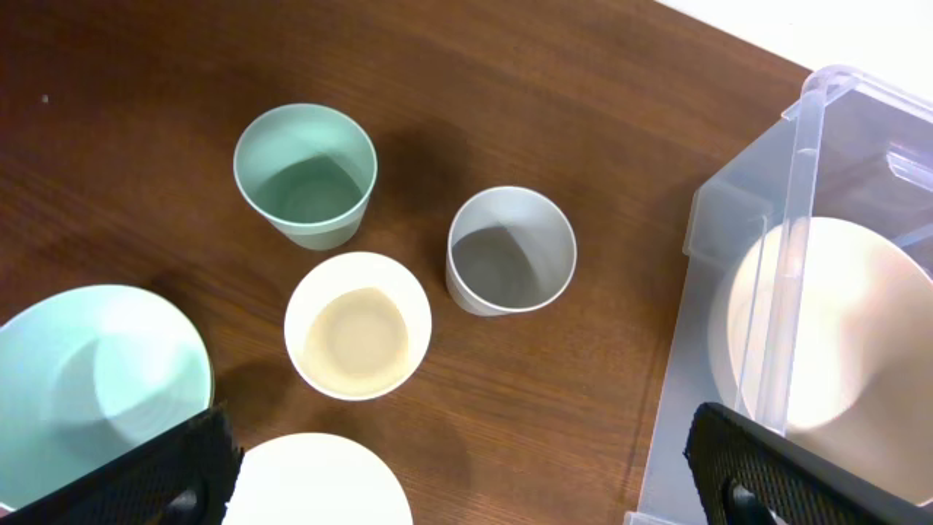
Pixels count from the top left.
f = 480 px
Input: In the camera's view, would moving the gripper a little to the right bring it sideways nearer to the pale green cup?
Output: no
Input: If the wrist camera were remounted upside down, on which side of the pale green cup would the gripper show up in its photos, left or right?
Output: left
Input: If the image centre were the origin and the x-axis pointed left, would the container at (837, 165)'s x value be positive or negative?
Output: negative
